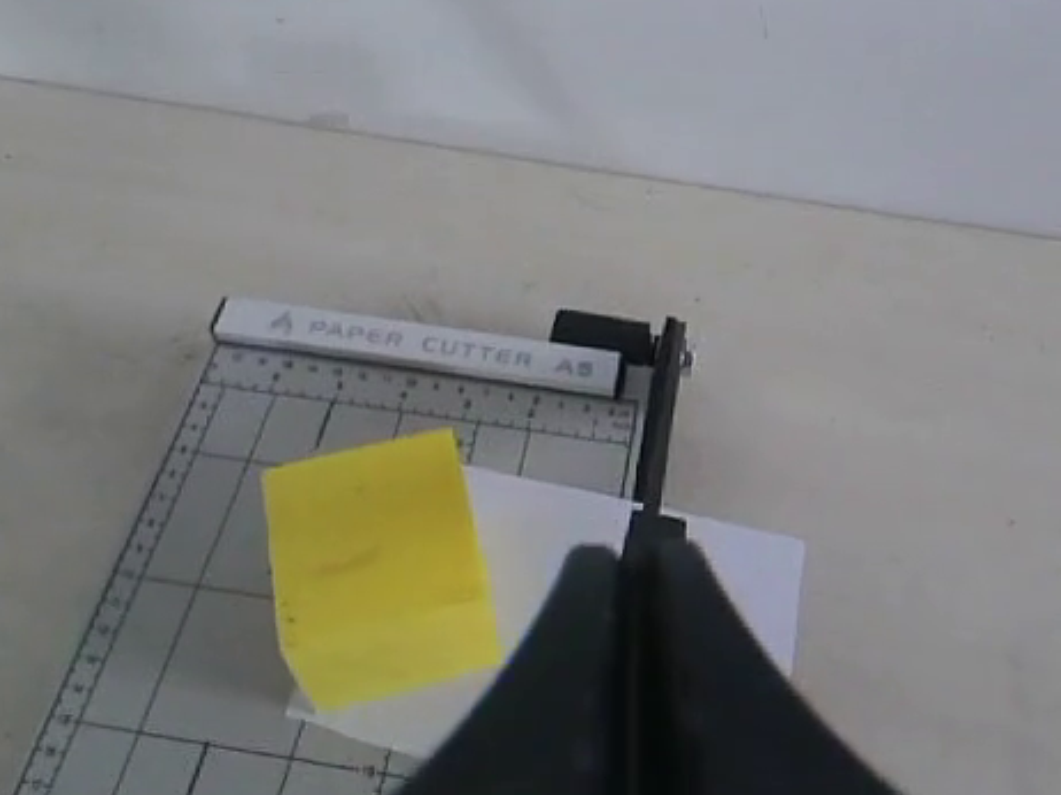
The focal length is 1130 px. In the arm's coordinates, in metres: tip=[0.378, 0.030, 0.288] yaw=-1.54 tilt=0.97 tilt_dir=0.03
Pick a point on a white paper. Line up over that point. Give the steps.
White paper: pixel (529, 520)
Going straight down, the gripper lands: below the picture
Offset right in the picture ≈ -0.032 m
Offset up in the picture ≈ 0.137 m
Picture right, in the arm's axes = (cos(yaw), sin(yaw)) = (cos(-1.54), sin(-1.54)) = (0.031, -1.000)
Picture up, in the arm's axes = (-sin(yaw), cos(yaw)) = (1.000, 0.031)
Move = offset right × picture right + offset up × picture up = -0.032 × (0.031, -1.000) + 0.137 × (1.000, 0.031) = (0.136, 0.036) m
Goal = tip + move = (0.378, 0.030) + (0.136, 0.036) = (0.514, 0.066) m
Distance to move = √(0.136² + 0.036²) = 0.141 m
Already lined up (within 0.02 m)? 0.141 ≥ 0.02, so no
